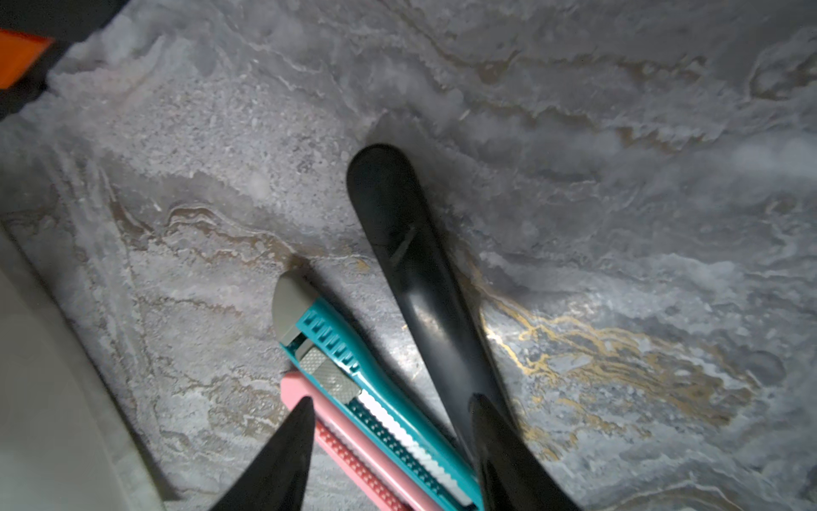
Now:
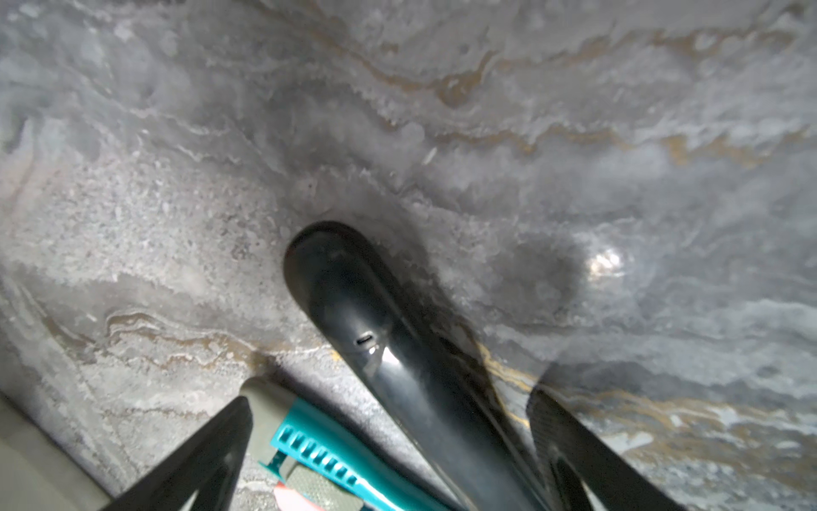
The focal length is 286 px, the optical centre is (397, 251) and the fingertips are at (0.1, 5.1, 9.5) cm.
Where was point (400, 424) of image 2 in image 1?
[405, 319]
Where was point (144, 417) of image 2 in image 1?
[174, 306]
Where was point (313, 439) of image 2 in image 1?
[330, 327]
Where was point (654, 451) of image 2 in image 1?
[590, 371]
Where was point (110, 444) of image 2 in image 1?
[132, 332]
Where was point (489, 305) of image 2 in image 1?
[487, 235]
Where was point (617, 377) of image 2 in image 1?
[570, 305]
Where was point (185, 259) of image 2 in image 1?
[257, 167]
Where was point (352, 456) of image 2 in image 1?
[357, 349]
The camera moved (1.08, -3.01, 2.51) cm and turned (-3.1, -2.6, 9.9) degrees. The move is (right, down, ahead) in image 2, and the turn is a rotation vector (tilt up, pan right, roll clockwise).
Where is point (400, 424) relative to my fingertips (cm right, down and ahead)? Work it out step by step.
Match in image 1: (405, 319)
Lens distortion: small
With the camera's turn undone = (405, 319) rotated by (3.1, 2.6, -9.9) degrees = (428, 300)
Shift in y = 300 − 424 = -124 px
Pixels from centre = 300 − 251 = 49 px
Depth = (focal length × move down − pixels from centre × move ahead) ÷ shift = (286 × (-3.01) − 49 × 2.51) ÷ (-124) = (-860.86 − 122.99) ÷ (-124) = -983.85 ÷ (-124) = 7.9 cm
Right of the camera ≈ 0.1 cm
Down from the camera ≈ 4.5 cm
From the fingertips = (right, down, depth) − fingertips = (0.1, 4.5, 7.9) − (0.1, 5.1, 9.5) = (0.0, -0.6, -1.6) cm
Between the fingers? maybe
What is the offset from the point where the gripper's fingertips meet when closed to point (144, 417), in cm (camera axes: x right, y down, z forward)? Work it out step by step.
Match in image 1: (174, 306)
Lens distortion: small, but non-square pixels can throw off triangulation
Depth by eye ≈ 12.2 cm
Right of the camera ≈ -10.8 cm
Down from the camera ≈ 6.6 cm
From the fingertips = (right, down, depth) − fingertips = (-10.8, 6.6, 12.2) − (0.1, 5.1, 9.5) = (-10.9, 1.5, 2.7) cm
Between the fingers? no
